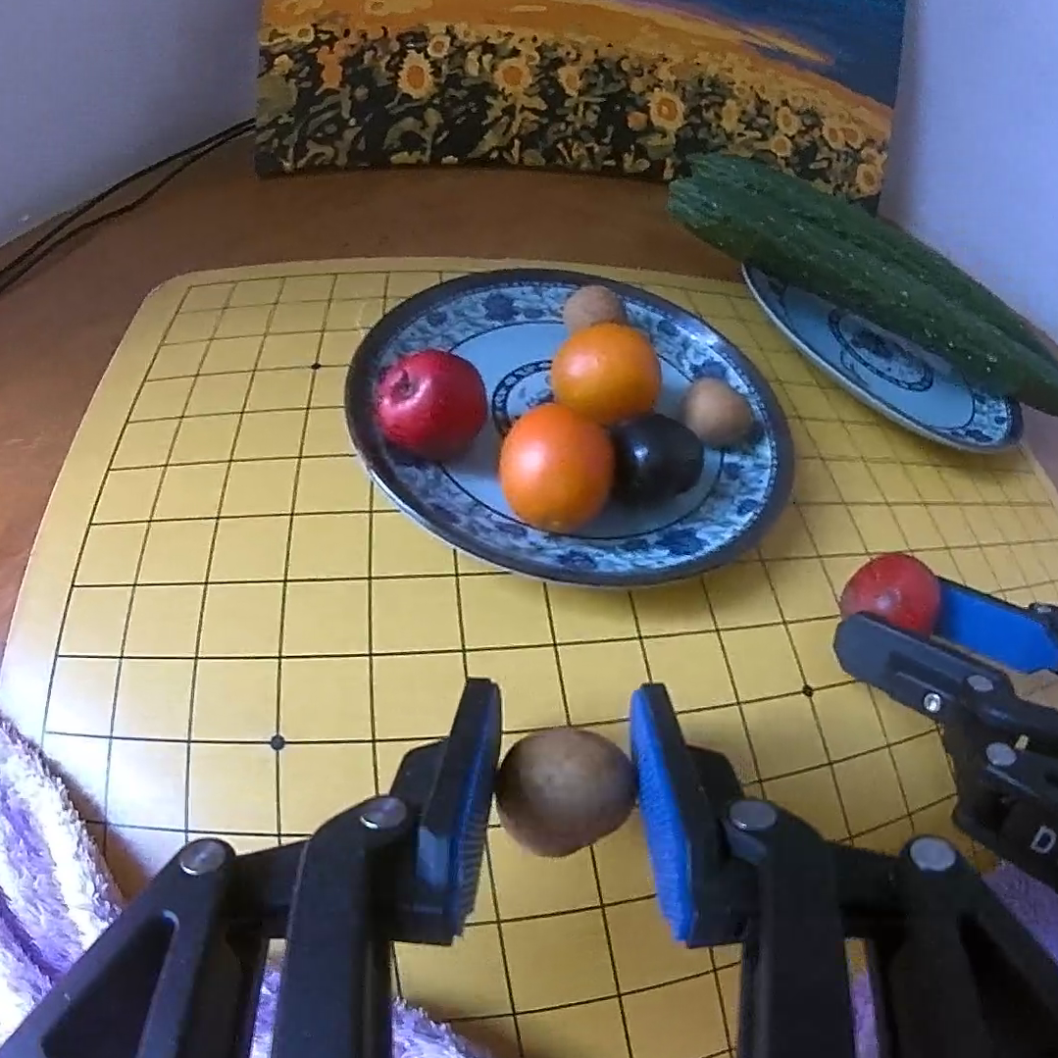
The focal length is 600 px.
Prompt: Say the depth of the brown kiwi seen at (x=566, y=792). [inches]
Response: About 4in from the camera.

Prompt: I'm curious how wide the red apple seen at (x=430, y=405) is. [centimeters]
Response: 3cm or so.

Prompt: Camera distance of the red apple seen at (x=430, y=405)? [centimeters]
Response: I'd say 16cm.

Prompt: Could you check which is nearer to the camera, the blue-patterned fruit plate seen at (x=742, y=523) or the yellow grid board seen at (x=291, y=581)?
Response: It looks like the yellow grid board is nearer.

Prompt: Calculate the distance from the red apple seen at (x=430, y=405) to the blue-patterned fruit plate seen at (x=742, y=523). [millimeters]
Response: I'd say 96mm.

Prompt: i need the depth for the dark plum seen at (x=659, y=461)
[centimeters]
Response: Somewhere near 16cm.

